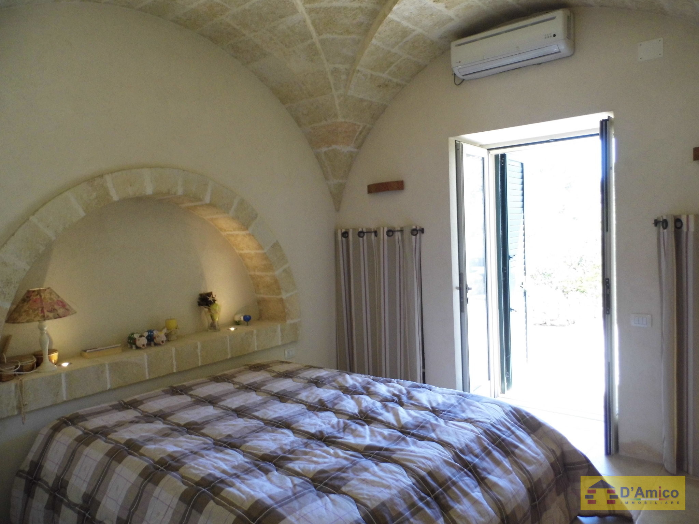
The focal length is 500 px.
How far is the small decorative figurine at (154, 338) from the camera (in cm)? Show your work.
Endpoints: (145, 336), (167, 336)
Physical size: about 15.5 cm
Size in the image = 167 - 145 = 22 px
Depth = focal length * physical size / size in the image = 500 * 15.5 / 22 = 352.3 cm
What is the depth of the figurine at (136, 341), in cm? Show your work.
Endpoints: (127, 340), (147, 340)
Physical size: about 14.7 cm
Size in the image = 147 - 127 = 20 px
Depth = focal length * physical size / size in the image = 500 * 14.7 / 20 = 367.5 cm
